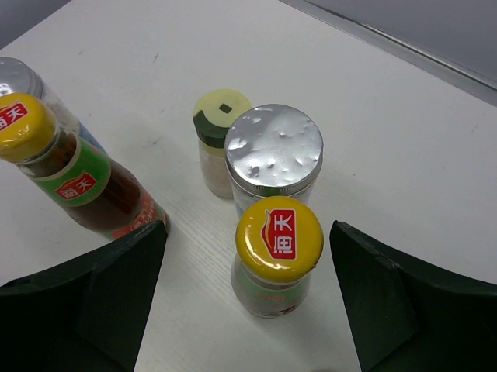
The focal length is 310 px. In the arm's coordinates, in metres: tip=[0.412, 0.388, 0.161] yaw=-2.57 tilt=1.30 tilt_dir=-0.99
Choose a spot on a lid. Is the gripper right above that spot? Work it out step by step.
Lid: pixel (280, 238)
Going straight down, the gripper lands at: (245, 227)
Offset right in the image ≈ 0.014 m
Offset up in the image ≈ -0.015 m
Image right, in the arm's axes = (cos(yaw), sin(yaw)) = (cos(-2.57), sin(-2.57)) = (-0.841, -0.541)
Image up, in the arm's axes = (-sin(yaw), cos(yaw)) = (0.541, -0.841)
Move = offset right * image right + offset up * image up = 0.014 * (-0.841, -0.541) + (-0.015) * (0.541, -0.841) = (-0.020, 0.005) m
Goal = tip + move = (0.412, 0.388) + (-0.020, 0.005) = (0.392, 0.393) m
Length of the move = sqrt((-0.020)^2 + 0.005^2) = 0.021 m
Lined up (within 0.02 m)? 0.021 >= 0.02, so no
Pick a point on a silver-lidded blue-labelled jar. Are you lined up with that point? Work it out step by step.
Silver-lidded blue-labelled jar: pixel (273, 143)
Going straight down, the gripper lands at: (245, 227)
Offset right in the image ≈ 0.015 m
Offset up in the image ≈ 0.051 m
Image right, in the arm's axes = (cos(yaw), sin(yaw)) = (cos(-2.57), sin(-2.57)) = (-0.841, -0.541)
Image up, in the arm's axes = (-sin(yaw), cos(yaw)) = (0.541, -0.841)
Move = offset right * image right + offset up * image up = 0.015 * (-0.841, -0.541) + 0.051 * (0.541, -0.841) = (0.015, -0.051) m
Goal = tip + move = (0.412, 0.388) + (0.015, -0.051) = (0.427, 0.337) m
Length of the move = sqrt(0.015^2 + (-0.051)^2) = 0.053 m
Lined up (within 0.02 m)? 0.053 >= 0.02, so no
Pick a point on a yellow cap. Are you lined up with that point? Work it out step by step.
Yellow cap: pixel (26, 122)
Going straight down, the gripper lands at: (245, 227)
Offset right in the image ≈ -0.099 m
Offset up in the image ≈ 0.039 m
Image right, in the arm's axes = (cos(yaw), sin(yaw)) = (cos(-2.57), sin(-2.57)) = (-0.841, -0.541)
Image up, in the arm's axes = (-sin(yaw), cos(yaw)) = (0.541, -0.841)
Move = offset right * image right + offset up * image up = -0.099 * (-0.841, -0.541) + 0.039 * (0.541, -0.841) = (0.104, 0.021) m
Goal = tip + move = (0.412, 0.388) + (0.104, 0.021) = (0.516, 0.409) m
Length of the move = sqrt(0.104^2 + 0.021^2) = 0.106 m
Lined up (within 0.02 m)? 0.106 >= 0.02, so no
